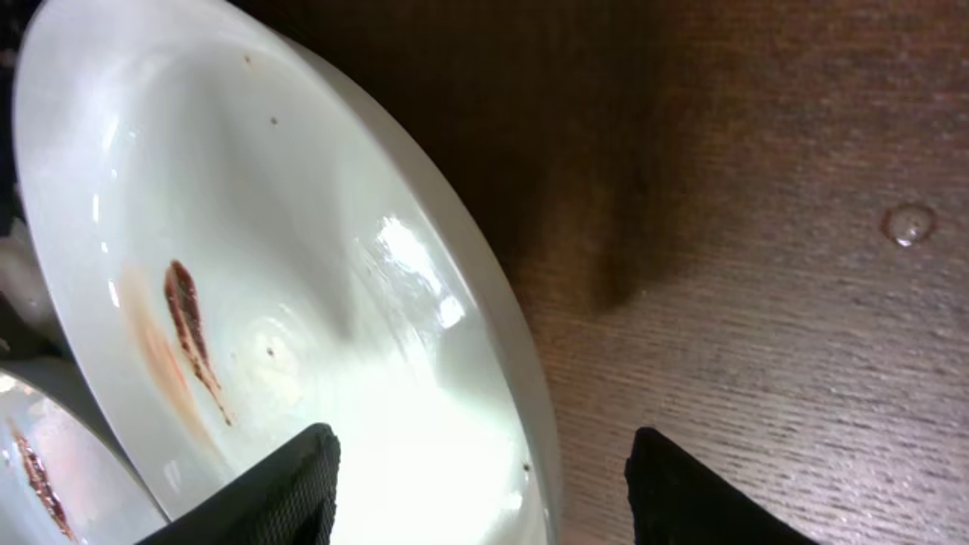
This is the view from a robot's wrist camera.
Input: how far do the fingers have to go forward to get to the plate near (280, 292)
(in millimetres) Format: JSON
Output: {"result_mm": 52}
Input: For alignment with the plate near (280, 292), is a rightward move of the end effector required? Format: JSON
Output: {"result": false}
